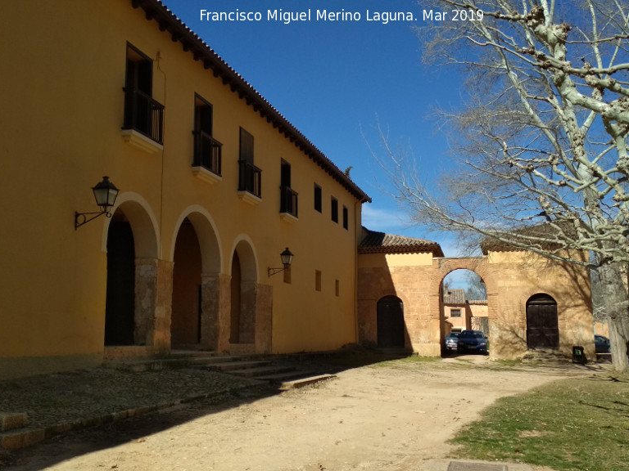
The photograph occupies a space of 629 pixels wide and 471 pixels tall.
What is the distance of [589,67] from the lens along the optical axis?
507cm

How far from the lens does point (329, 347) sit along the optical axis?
73.1 ft

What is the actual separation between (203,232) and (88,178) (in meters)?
4.32

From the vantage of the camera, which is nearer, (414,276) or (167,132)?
(167,132)

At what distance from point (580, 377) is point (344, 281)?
9800mm

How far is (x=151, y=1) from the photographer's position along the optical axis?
11675 mm

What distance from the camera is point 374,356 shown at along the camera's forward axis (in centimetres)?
2436

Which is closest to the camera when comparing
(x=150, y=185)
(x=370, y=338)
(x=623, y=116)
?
(x=623, y=116)

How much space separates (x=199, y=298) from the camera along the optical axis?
16.7 m

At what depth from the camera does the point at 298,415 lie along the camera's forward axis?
9.08 m

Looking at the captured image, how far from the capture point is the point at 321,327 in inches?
847

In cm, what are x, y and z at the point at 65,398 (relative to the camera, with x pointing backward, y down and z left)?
(-794, 201, 306)

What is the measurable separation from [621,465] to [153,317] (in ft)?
26.3

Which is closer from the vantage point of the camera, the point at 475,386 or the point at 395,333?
the point at 475,386

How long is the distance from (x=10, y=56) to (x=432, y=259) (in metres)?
19.9

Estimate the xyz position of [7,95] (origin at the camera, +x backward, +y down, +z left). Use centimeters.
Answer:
(-866, -188, 411)

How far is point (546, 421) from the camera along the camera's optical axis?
8.85m

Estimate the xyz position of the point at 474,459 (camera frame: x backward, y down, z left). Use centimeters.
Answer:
(-624, 217, -155)

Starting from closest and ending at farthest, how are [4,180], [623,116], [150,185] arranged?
[623,116] → [4,180] → [150,185]

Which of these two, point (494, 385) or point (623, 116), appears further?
point (494, 385)

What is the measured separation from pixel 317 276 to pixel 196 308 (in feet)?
19.9

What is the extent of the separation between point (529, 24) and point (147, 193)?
8.02 metres

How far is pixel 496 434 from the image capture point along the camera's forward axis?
7.73m
